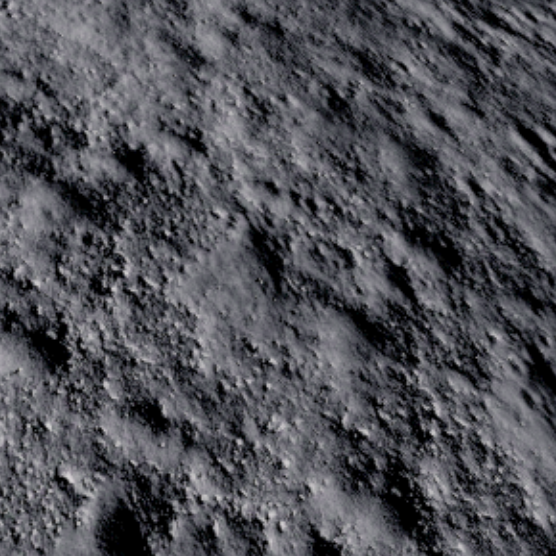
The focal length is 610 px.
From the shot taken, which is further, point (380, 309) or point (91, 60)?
point (91, 60)

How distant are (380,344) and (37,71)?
21.4ft

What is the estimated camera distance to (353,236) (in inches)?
354

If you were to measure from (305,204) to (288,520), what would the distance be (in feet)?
15.4

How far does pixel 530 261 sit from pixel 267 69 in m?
5.51

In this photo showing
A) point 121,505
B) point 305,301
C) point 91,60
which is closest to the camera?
point 121,505

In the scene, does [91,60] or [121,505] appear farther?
[91,60]

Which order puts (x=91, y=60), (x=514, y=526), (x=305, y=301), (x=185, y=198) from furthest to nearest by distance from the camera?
(x=91, y=60)
(x=185, y=198)
(x=305, y=301)
(x=514, y=526)

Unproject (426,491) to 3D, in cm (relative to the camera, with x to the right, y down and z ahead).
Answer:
(162, 237, 672)

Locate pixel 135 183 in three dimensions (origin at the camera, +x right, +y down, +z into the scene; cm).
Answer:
(-198, -128, 845)

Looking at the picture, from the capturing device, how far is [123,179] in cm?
843

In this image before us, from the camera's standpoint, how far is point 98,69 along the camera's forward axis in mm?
9840

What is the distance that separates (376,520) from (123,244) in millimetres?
4415

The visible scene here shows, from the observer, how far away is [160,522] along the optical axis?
18.7 ft

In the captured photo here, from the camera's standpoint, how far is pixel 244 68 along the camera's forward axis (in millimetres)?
11000

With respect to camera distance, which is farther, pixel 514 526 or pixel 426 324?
pixel 426 324

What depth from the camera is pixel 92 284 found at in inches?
281

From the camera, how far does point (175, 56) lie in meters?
10.7

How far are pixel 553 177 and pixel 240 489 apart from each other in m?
8.31

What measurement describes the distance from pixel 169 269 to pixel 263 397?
6.70 feet

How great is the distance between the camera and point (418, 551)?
6276mm

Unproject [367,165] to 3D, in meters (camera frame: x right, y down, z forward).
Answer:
(1.41, -1.77, 10.17)

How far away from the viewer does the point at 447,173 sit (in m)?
10.6
